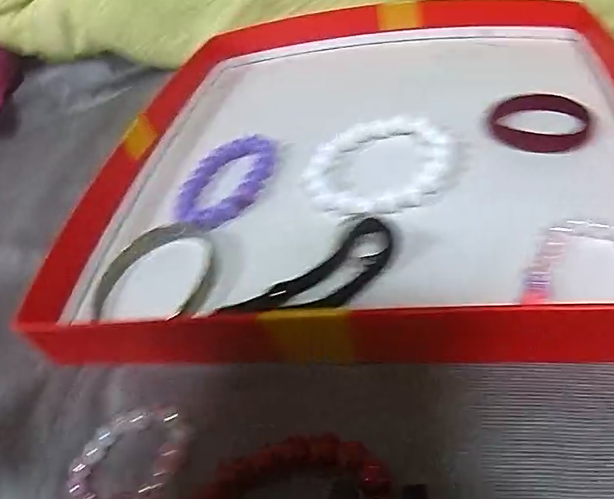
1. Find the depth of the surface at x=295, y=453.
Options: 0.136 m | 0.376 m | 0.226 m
0.136 m
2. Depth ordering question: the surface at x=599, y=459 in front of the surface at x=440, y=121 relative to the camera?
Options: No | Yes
Yes
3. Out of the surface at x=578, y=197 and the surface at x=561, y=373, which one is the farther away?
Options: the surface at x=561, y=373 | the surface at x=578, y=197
the surface at x=578, y=197
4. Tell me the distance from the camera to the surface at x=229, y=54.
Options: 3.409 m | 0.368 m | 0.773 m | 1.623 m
0.368 m
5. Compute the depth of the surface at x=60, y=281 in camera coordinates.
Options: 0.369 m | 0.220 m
0.220 m
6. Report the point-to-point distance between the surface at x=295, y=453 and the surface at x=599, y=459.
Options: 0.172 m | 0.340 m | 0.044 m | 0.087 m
0.087 m
